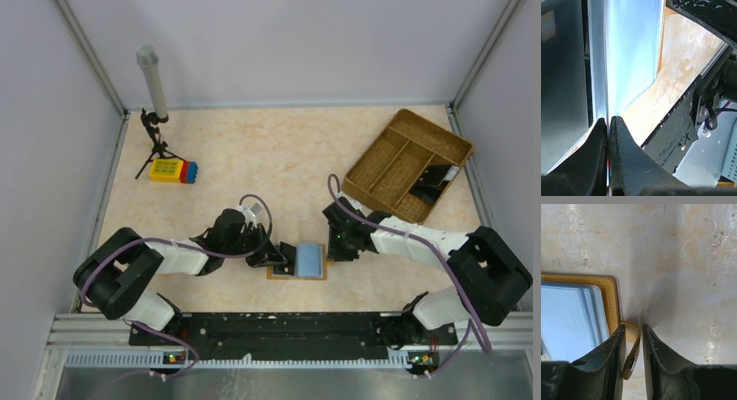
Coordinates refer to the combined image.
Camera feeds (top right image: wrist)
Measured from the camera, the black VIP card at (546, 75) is 13.5 cm away.
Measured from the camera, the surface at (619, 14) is 16.7 cm away.
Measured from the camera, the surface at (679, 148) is 40.2 cm away.
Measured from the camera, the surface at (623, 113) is 24.5 cm away.
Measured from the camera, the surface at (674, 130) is 37.4 cm away.
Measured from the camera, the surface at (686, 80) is 35.9 cm away.
